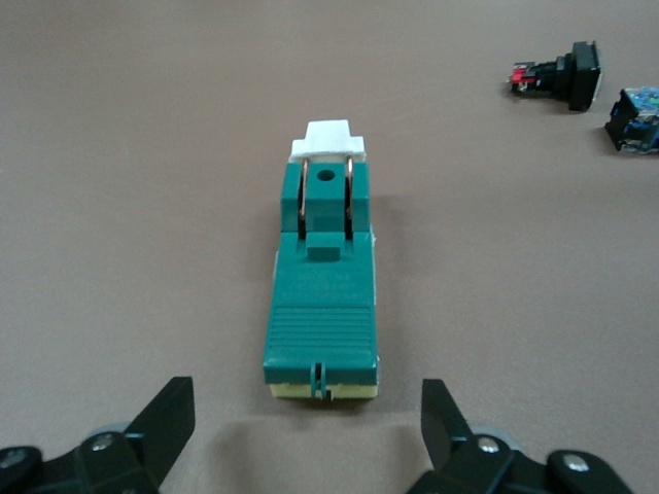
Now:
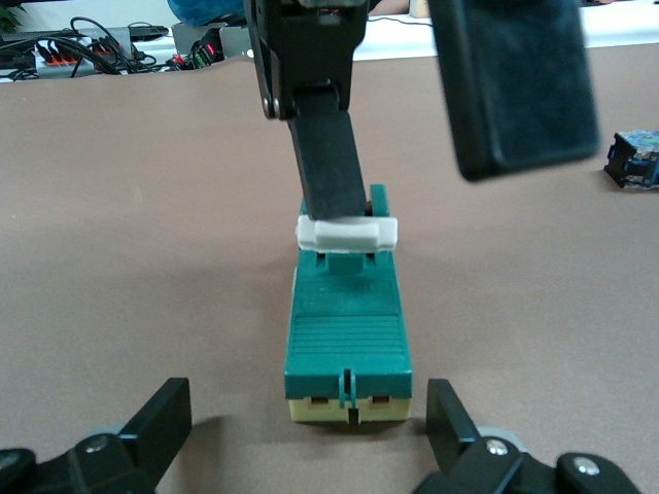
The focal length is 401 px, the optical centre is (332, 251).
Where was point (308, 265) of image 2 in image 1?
[288, 249]
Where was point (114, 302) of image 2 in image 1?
[109, 272]
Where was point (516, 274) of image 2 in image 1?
[494, 250]
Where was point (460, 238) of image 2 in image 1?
[445, 207]
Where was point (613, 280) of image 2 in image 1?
[586, 259]
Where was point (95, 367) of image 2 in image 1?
[96, 340]
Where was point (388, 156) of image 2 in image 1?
[382, 105]
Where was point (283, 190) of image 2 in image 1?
[272, 146]
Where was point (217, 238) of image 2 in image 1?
[206, 202]
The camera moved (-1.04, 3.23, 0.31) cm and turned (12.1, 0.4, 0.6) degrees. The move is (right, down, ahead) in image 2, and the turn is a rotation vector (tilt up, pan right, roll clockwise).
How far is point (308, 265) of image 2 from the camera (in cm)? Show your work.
Match in image 1: (288, 249)
Lens distortion: small
Without the rotation = (288, 249) rotated by (-12.1, -0.4, -0.6) degrees = (285, 335)
Parallax in y = 335 - 265 = 70 px
Pixels from centre = 335 - 251 = 84 px
Depth = (focal length * move down - pixels from centre * move ahead) / parallax = (401 * 3.23 - 84 * 0.31) / 70 = (1295.23 - 26.04) / 70 = 1269.19 / 70 = 18.1 cm
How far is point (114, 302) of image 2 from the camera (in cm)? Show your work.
Match in image 1: (109, 272)
Lens distortion: small
Without the rotation = (109, 272) rotated by (-12.1, -0.4, -0.6) degrees = (98, 362)
Parallax in y = 362 - 302 = 60 px
Pixels from centre = 362 - 251 = 111 px
Depth = (focal length * move down - pixels from centre * move ahead) / parallax = (401 * 3.23 - 111 * 0.31) / 60 = (1295.23 - 34.41) / 60 = 1260.82 / 60 = 21.0 cm
